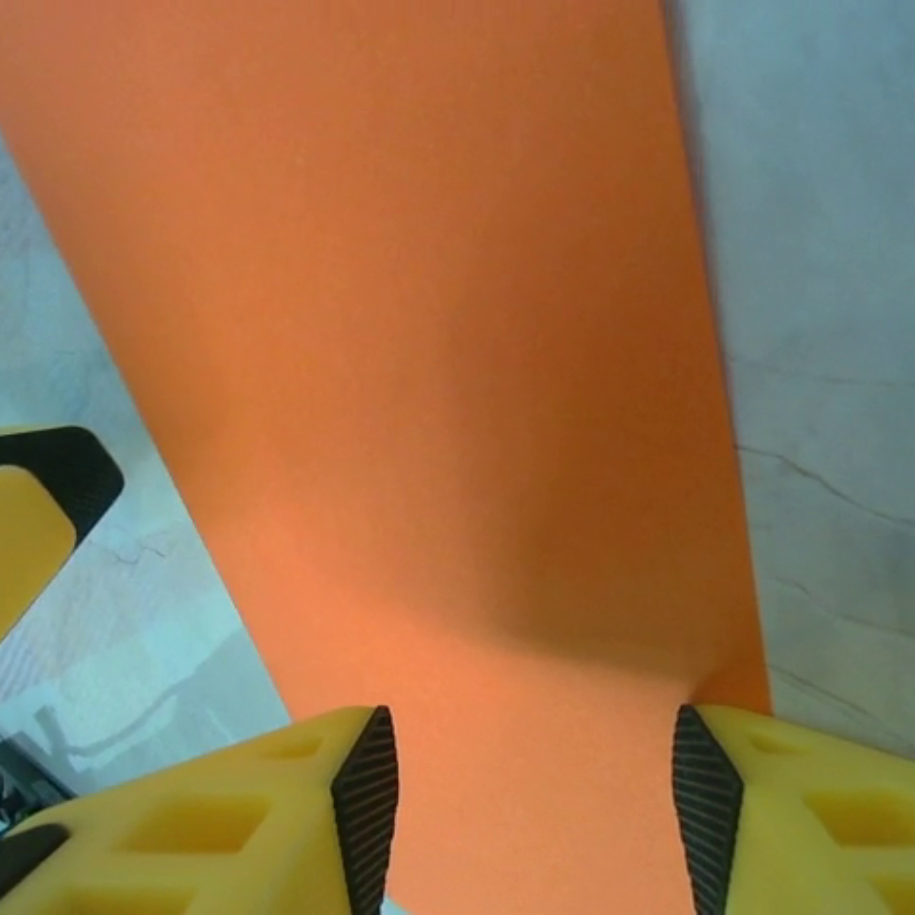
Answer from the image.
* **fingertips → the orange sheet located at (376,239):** 7cm
